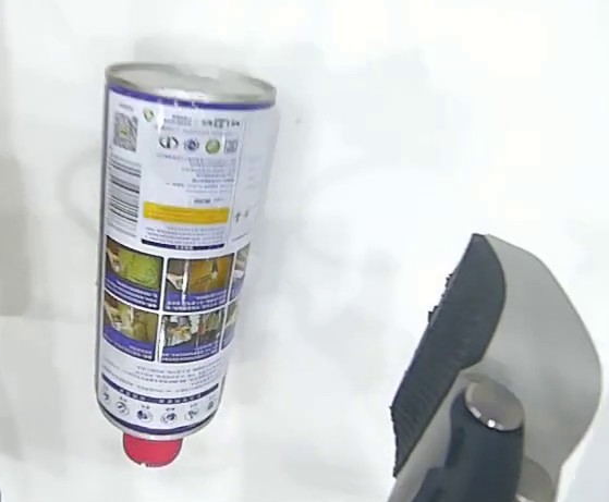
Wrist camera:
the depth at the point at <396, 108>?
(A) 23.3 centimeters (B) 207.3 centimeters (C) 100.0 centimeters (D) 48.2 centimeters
A
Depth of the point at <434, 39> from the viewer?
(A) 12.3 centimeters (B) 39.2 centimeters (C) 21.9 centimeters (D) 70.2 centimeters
C
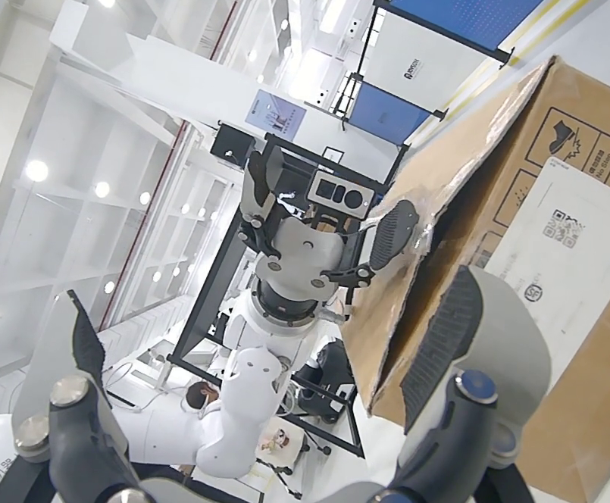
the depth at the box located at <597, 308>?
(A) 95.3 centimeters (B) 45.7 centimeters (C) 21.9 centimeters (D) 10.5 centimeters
C
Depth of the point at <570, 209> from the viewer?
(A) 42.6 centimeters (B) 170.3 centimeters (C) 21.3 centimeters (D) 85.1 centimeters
C
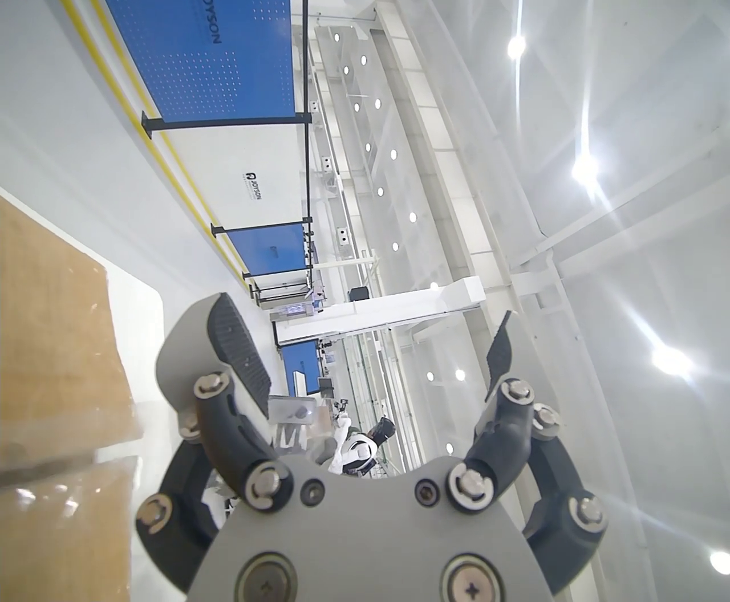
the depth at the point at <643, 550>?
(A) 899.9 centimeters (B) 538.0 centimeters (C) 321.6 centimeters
B
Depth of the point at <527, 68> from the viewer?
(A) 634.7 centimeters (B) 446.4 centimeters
A
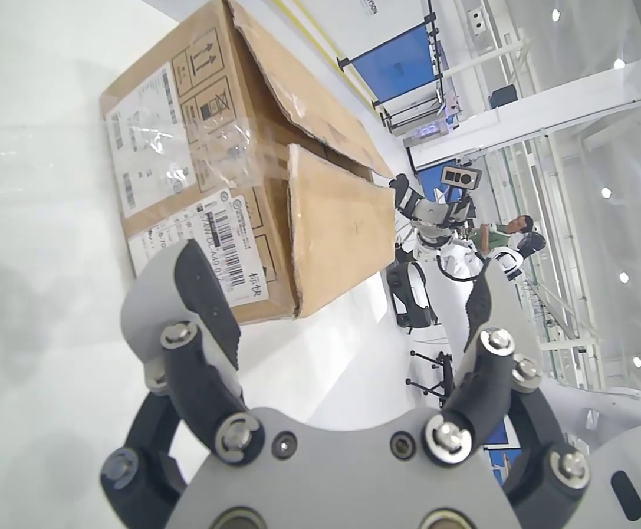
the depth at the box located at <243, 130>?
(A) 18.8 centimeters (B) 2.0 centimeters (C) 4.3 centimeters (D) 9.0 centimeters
A
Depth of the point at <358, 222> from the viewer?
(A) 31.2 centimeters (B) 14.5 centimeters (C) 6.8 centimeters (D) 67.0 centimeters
A
